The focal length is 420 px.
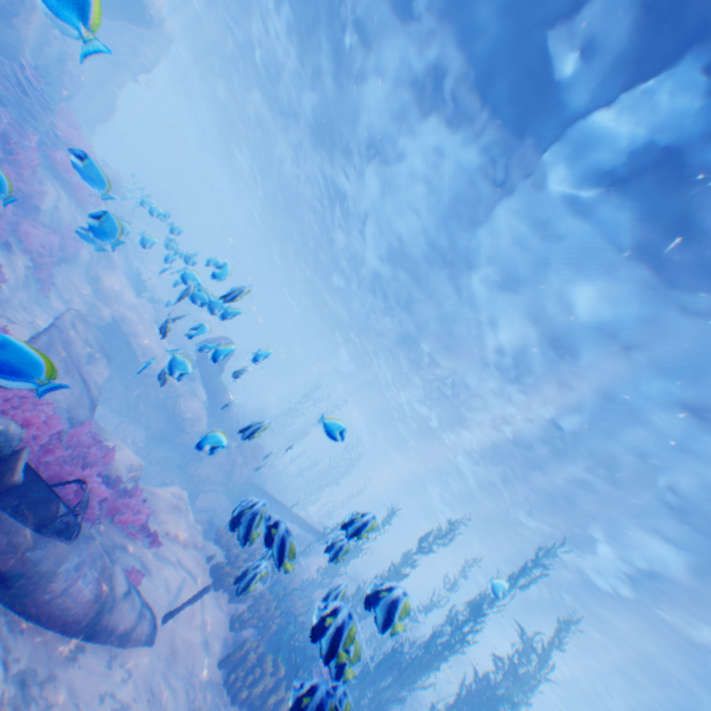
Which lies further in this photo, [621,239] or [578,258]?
[578,258]

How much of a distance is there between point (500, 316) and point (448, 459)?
18.7m

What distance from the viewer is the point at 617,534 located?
17.3 meters

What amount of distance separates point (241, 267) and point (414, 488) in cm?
3968

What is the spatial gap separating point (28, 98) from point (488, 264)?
1573cm

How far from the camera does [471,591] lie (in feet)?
181

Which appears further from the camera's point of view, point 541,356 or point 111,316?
point 111,316

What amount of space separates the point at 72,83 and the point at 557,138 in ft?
61.4

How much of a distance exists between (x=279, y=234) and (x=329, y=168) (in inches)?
804

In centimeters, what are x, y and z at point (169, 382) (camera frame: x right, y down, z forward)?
(-855, 124, 1943)

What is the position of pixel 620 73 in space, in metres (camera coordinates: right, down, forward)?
(5.22, -5.56, 8.33)

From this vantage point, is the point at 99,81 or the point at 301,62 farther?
the point at 99,81

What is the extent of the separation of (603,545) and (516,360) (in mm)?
9537

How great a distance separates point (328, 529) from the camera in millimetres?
17802

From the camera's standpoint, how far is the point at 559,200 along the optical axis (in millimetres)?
11145

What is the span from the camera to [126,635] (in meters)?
6.40

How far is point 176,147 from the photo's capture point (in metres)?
79.5

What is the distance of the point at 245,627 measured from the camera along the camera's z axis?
988cm

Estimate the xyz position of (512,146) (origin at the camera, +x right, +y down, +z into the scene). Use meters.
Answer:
(4.28, -5.73, 11.56)

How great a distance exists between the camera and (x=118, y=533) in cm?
814

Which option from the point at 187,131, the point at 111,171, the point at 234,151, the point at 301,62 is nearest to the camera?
the point at 301,62

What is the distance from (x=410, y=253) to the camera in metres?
20.0

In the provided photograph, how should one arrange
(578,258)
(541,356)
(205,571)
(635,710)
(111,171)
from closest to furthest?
(205,571)
(578,258)
(541,356)
(111,171)
(635,710)
